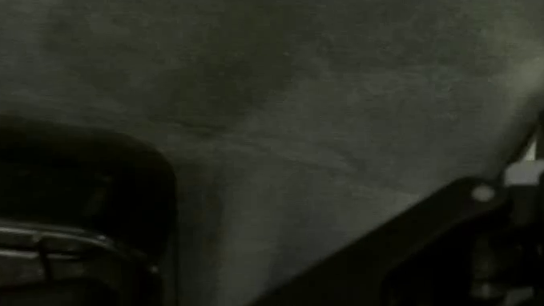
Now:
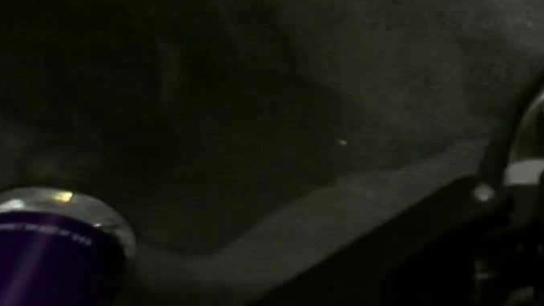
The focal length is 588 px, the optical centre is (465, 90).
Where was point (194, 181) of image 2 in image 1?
out of view
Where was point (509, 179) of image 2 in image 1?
on the gripper
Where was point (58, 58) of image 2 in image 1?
hidden
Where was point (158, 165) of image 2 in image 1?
out of view
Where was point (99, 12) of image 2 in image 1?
hidden
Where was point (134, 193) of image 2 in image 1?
out of view
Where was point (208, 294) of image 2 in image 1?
out of view
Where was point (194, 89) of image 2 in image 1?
out of view
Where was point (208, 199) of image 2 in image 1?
out of view
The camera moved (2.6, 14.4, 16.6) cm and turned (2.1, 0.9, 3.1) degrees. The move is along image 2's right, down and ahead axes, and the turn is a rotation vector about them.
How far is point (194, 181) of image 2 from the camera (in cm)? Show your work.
Match in image 1: out of view, so can't triangulate
Depth ≈ 18.7 cm
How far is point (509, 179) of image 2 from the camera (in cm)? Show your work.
Match in image 1: it moves with the camera, so can't triangulate
Depth ≈ 18.0 cm
